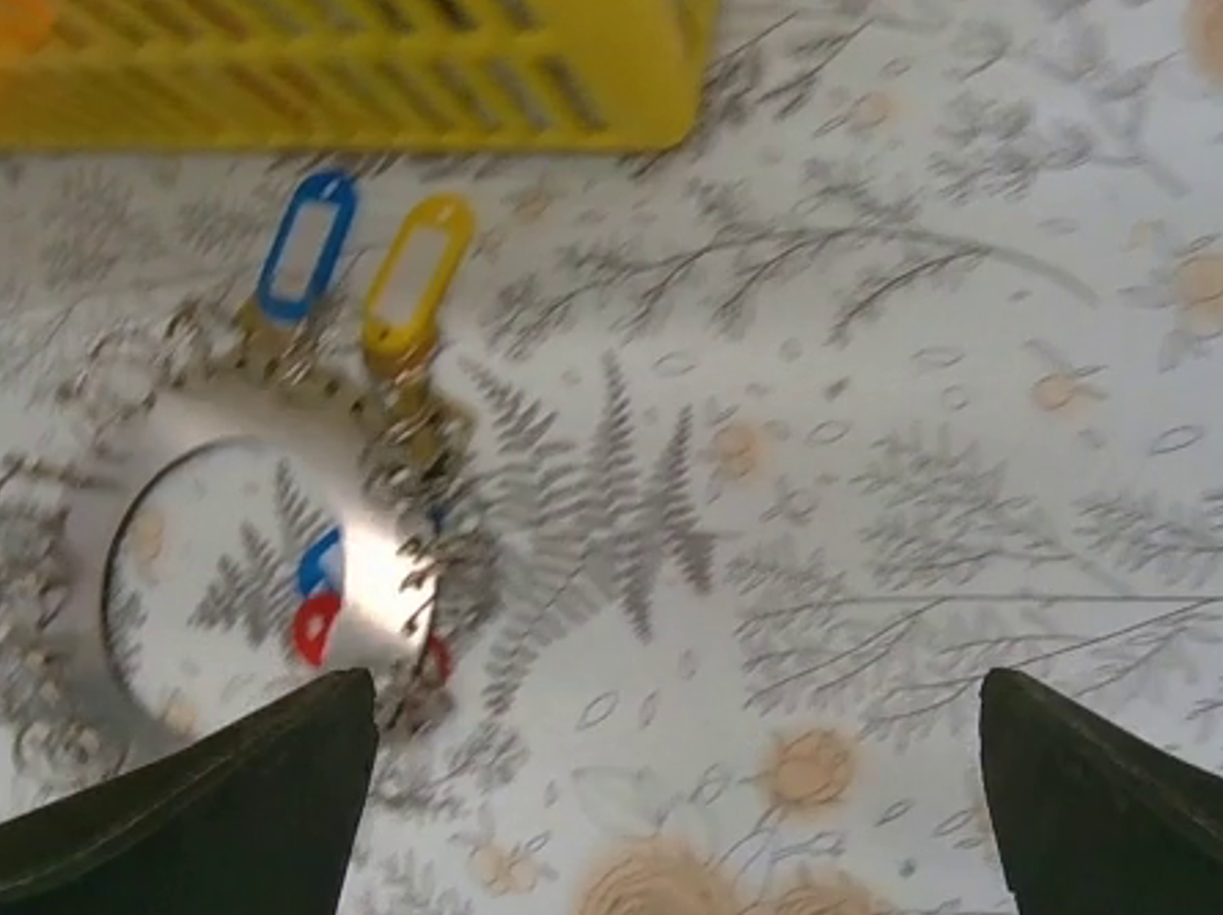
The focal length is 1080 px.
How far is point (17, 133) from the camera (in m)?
0.336
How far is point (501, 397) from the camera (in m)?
0.297
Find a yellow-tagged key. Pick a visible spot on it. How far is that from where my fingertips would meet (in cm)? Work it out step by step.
Where the fingertips would meet: at (672, 695), depth ≈ 14.9 cm
Yellow-tagged key: at (427, 248), depth ≈ 31.0 cm
Ahead = object depth - fingertip depth = 31.0 - 14.9 = 16.1 cm
Right of the fingertips ≈ -7.2 cm
Down from the fingertips ≈ -10.8 cm
Distance = sqrt(ahead^2 + right^2 + down^2) = sqrt(16.1^2 + (-7.2)^2 + (-10.8)^2) = 20.7 cm
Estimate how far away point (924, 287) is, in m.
0.268
